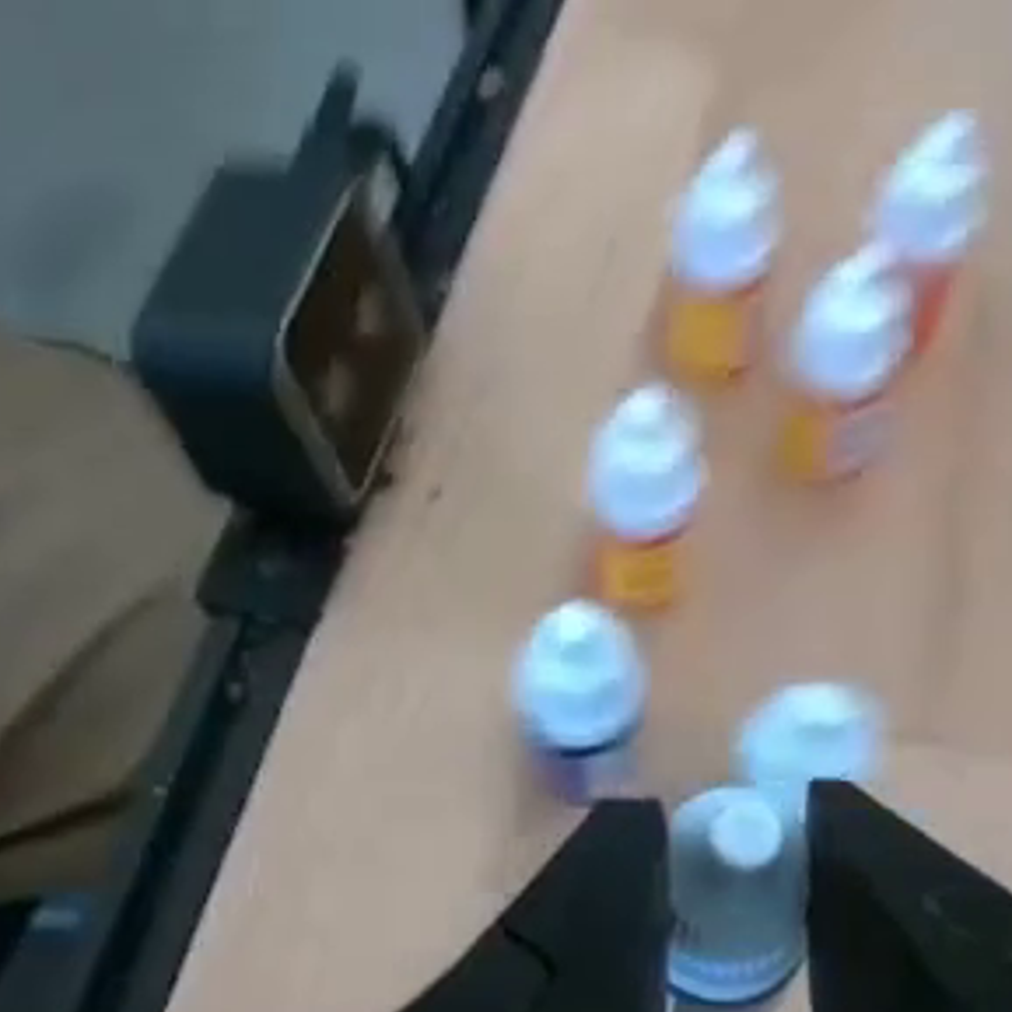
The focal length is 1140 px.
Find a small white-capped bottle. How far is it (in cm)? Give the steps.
Position in the image: (642, 470)
Edge pixels: (590, 497), (698, 497)
Apparent size = 698 - 590 = 108 px
True size: about 1.8 cm
Depth = focal length * true size / apparent size = 1140 * 1.8 / 108 = 19.0 cm
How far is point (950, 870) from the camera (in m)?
0.084
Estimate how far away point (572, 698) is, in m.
0.160
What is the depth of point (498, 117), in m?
0.271
